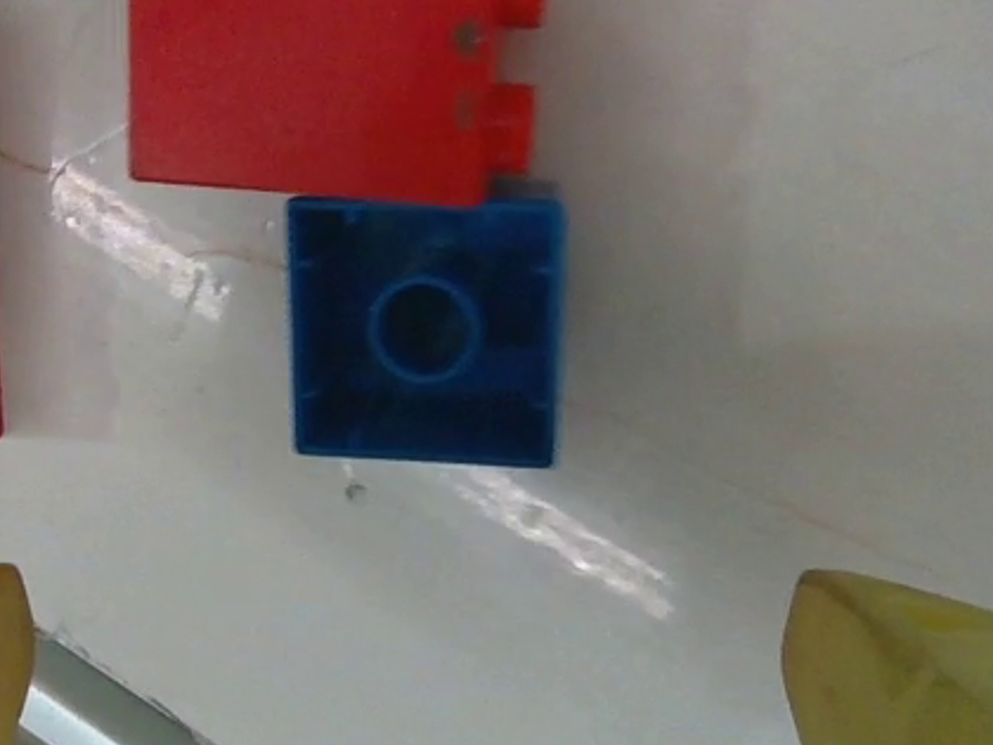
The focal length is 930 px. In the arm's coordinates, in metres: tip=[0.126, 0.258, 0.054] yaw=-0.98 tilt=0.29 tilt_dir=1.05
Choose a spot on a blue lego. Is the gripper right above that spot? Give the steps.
Blue lego: pixel (426, 306)
Spot straight below the gripper: (448, 456)
Gap right in the picture ≈ -0.001 m
Gap up in the picture ≈ 0.026 m
Picture right, in the arm's axes = (cos(yaw), sin(yaw)) = (cos(-0.98), sin(-0.98)) = (0.557, -0.830)
Picture up, in the arm's axes = (-sin(yaw), cos(yaw)) = (0.830, 0.557)
Move = gap right · picture right + gap up · picture up = -0.001 · (0.557, -0.830) + 0.026 · (0.830, 0.557) = (0.021, 0.015) m
New position = tip + move = (0.126, 0.258) + (0.021, 0.015) = (0.147, 0.273) m
Distance to move = √(0.021² + 0.015²) = 0.026 m
Lined up (within 0.02 m)? 0.026 ≥ 0.02, so no
